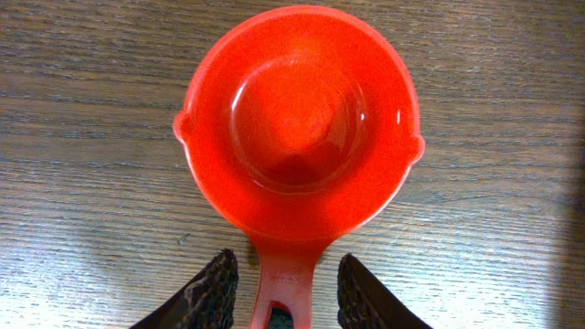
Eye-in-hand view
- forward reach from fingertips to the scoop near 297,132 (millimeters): 21
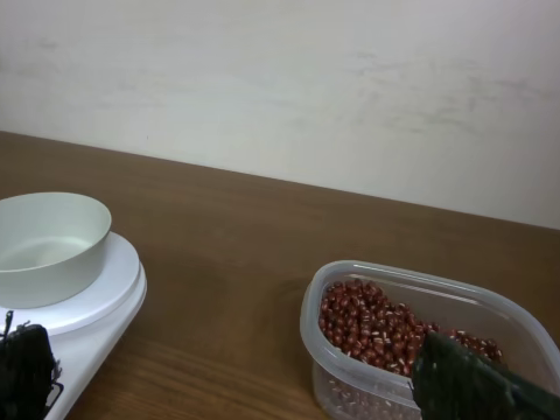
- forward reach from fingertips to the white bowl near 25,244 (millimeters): 231
